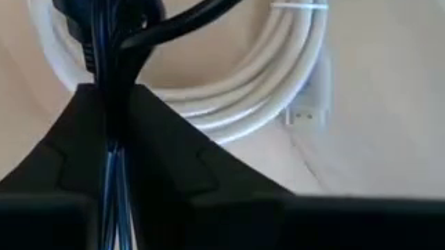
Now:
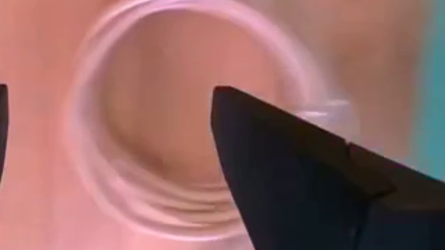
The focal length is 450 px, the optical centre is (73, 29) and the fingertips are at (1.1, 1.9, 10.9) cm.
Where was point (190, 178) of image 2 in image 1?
[224, 71]
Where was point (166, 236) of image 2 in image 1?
[234, 137]
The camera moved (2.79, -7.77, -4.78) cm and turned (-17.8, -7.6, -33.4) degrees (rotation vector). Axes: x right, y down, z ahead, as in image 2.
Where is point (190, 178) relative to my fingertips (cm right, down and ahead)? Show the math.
Match in image 1: (224, 71)
Lens distortion: small
Corrected for the turn = (224, 71) rotated by (17.8, 7.6, 33.4) degrees = (278, 34)
Parallax in y = 34 − 178 = -144 px
Pixels from centre = 34 − 29 = 5 px
Depth = (focal length × move down − pixels from centre × move ahead) / parallax = (450 × (-7.77) − 5 × (-4.78)) / (-144) = (-3496.5 − (-23.9)) / (-144) = -3472.6 / (-144) = 24.1 cm
Right of the camera = (x − centre x) × depth / focal length = (190 − 73) × 24.1 / 450 = 6.3 cm
Down from the camera = (y − centre y) × depth / focal length = (178 − 29) × 24.1 / 450 = 8.0 cm
From the fingertips = (right, down, depth) − fingertips = (6.3, 8.0, 24.1) − (1.1, 1.9, 10.9) = (5.2, 6.1, 13.2) cm
Between the fingers? no
